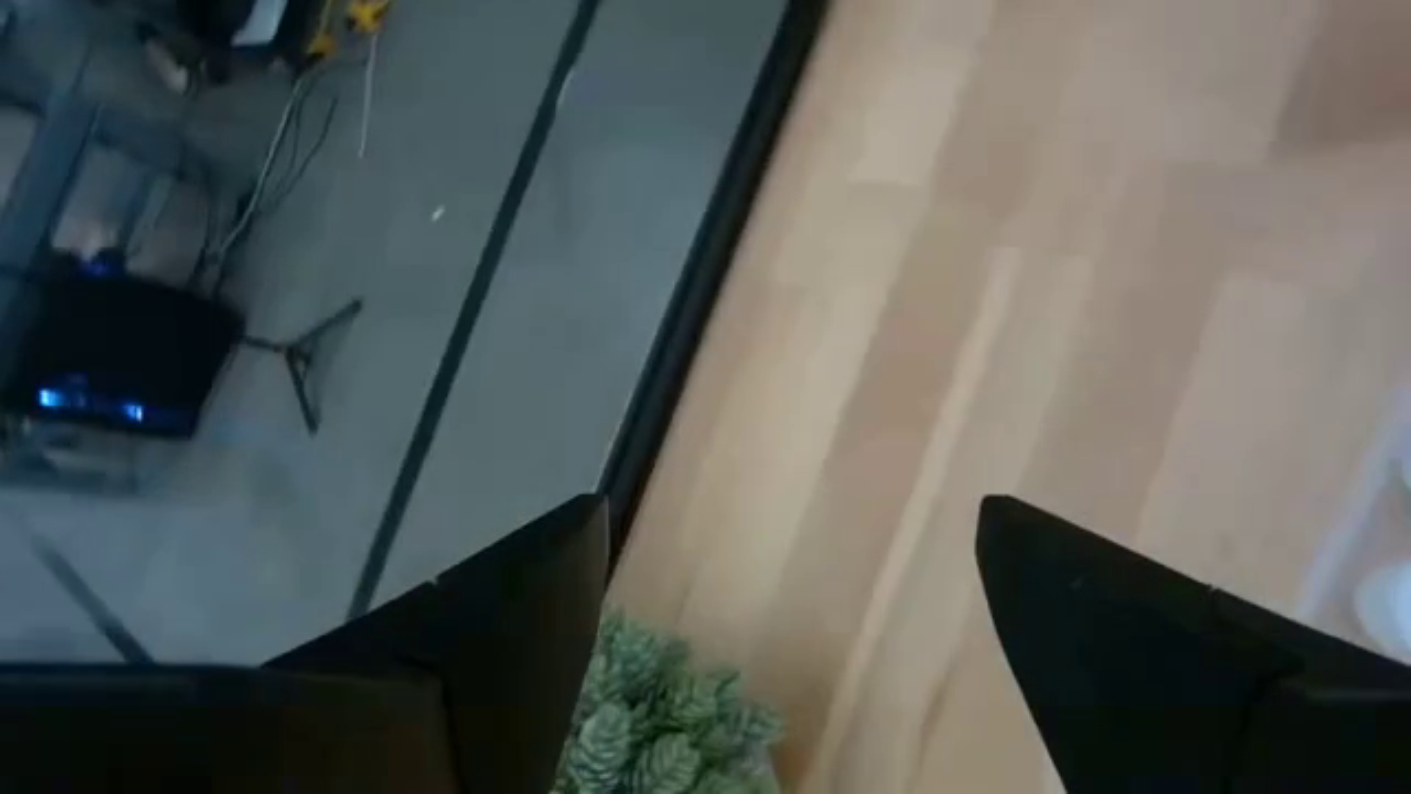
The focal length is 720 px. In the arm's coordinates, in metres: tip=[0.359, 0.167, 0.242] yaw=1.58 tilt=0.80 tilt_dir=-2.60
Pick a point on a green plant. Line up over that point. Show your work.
Green plant: pixel (673, 737)
Spot straight below the gripper: (994, 601)
Offset right in the image ≈ -0.105 m
Offset up in the image ≈ -0.051 m
Image right, in the arm's axes = (cos(yaw), sin(yaw)) = (cos(1.58), sin(1.58)) = (-0.009, 1.000)
Image up, in the arm's axes = (-sin(yaw), cos(yaw)) = (-1.000, -0.009)
Move = offset right × image right + offset up × image up = -0.105 × (-0.009, 1.000) + (-0.051) × (-1.000, -0.009) = (0.052, -0.105) m
Goal = tip + move = (0.359, 0.167) + (0.052, -0.105) = (0.411, 0.062) m
Length of the move = √(0.052² + (-0.105)²) = 0.117 m
Lined up to begin with (within 0.02 m)? 0.117 ≥ 0.02, so no
